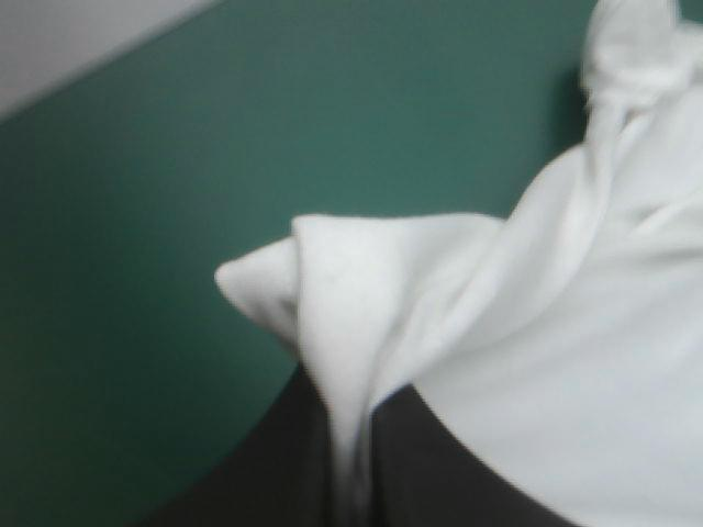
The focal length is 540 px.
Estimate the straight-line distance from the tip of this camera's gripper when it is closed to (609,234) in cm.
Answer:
22.1

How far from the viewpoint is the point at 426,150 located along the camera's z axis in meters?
0.414

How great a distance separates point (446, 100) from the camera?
0.431 meters

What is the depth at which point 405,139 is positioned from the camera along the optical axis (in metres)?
0.416

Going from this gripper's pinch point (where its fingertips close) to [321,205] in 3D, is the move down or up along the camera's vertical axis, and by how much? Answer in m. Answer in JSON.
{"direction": "up", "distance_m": 0.054}

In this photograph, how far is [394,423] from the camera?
83 millimetres

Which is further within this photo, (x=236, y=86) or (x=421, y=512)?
(x=236, y=86)

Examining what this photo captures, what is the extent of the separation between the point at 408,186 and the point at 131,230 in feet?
0.658

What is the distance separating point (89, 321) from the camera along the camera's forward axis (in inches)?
14.27

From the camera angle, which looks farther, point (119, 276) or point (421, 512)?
point (119, 276)

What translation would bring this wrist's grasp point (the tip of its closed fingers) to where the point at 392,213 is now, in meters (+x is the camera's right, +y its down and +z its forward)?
(0.031, -0.048, 0.274)

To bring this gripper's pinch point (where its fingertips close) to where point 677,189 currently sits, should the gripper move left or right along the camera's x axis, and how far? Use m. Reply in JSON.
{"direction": "right", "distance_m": 0.176}

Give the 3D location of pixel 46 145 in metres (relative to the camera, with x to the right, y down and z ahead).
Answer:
(-0.222, -0.067, 0.405)

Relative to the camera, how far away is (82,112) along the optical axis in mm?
416

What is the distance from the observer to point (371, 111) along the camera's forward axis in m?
0.425

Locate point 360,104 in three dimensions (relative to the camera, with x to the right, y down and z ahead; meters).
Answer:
(0.010, -0.103, 0.427)

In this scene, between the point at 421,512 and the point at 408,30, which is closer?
the point at 421,512

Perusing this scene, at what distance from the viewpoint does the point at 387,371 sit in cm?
9.9

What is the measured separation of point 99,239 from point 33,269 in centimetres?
4.6

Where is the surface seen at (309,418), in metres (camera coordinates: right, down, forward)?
(-0.006, 0.028, 0.084)

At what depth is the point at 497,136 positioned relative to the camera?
0.420m

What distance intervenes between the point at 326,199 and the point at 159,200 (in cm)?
12.0

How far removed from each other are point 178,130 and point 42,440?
228 mm

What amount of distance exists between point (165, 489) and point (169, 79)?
0.295 metres

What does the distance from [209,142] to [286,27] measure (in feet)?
0.402
